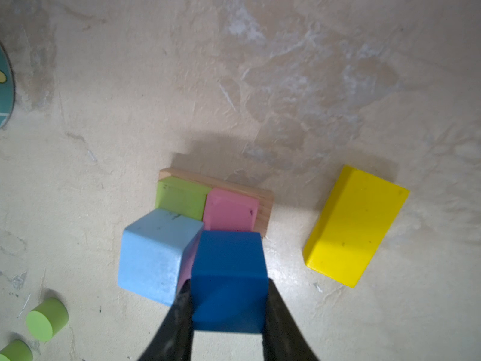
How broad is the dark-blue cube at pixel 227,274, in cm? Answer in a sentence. The real-world width of the dark-blue cube at pixel 227,274 is close to 3.0 cm.
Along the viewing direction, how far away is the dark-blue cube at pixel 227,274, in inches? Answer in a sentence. Looking through the camera, the dark-blue cube at pixel 227,274 is about 3.1 in away.
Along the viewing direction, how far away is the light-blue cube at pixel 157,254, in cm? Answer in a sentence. The estimated depth of the light-blue cube at pixel 157,254 from the camera is 8.9 cm.
